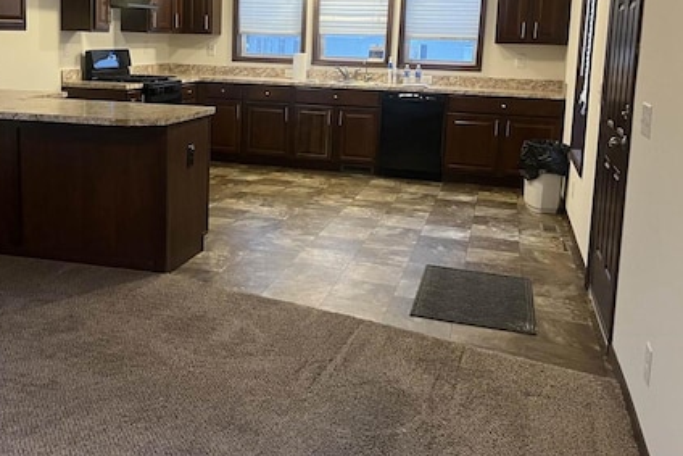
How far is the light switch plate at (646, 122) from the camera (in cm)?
266.8
